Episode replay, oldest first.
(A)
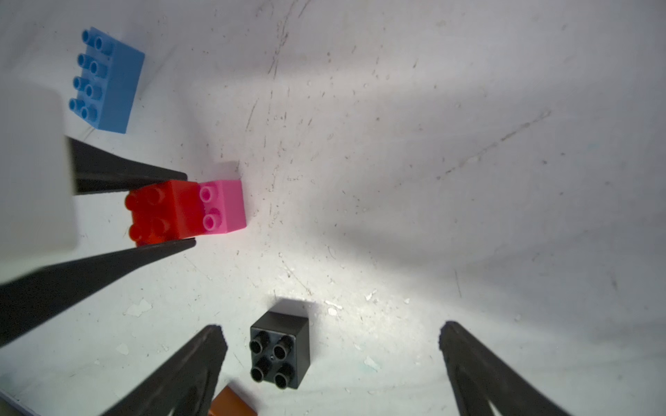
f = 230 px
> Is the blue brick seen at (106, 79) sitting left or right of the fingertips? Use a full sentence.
Relative to my fingers, the blue brick seen at (106, 79) is on my left.
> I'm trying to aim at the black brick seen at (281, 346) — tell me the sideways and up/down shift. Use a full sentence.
Relative to where the gripper currently aims, the black brick seen at (281, 346) lies 2.8 centimetres to the left and 3.9 centimetres down.
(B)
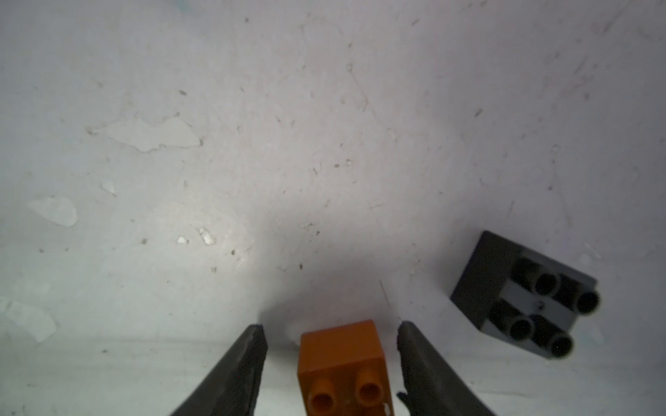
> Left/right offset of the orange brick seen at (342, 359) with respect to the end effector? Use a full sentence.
The lateral offset of the orange brick seen at (342, 359) from the gripper fingertips is 0.5 centimetres to the right.
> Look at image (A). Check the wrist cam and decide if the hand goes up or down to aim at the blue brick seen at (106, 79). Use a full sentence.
In the wrist camera frame, the gripper points at the blue brick seen at (106, 79) by going up.
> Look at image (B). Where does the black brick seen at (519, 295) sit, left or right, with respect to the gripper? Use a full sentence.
To bring the tool in line with the black brick seen at (519, 295), nudge it right.
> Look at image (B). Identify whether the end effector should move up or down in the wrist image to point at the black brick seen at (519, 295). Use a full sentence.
To point straight at the black brick seen at (519, 295), the robot's hand shifts in its camera picture up.
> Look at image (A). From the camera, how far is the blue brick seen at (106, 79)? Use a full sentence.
The distance from the camera to the blue brick seen at (106, 79) comes out to 17.1 centimetres.
